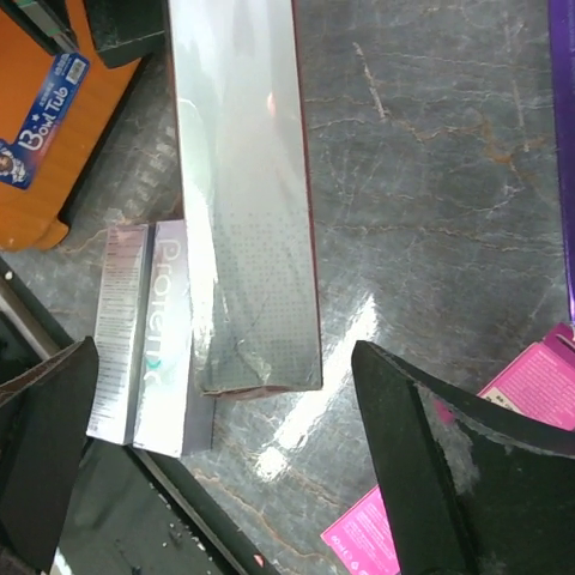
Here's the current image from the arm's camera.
<question>If the robot picked up the pink box @ 558,382, would it need to carry it left or right to reach the silver box @ 236,71? Answer in JSON.</question>
<answer>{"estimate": "left"}</answer>
<question>compared to the pink box @ 558,382, is the silver box @ 236,71 closer to or farther from the camera? Answer in JSON.</question>
<answer>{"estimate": "closer"}</answer>
<question>To put the silver box @ 236,71 at the pink box @ 558,382, which way in the frame must it move? Answer with up or down. Answer in JSON.</question>
<answer>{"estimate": "down"}</answer>
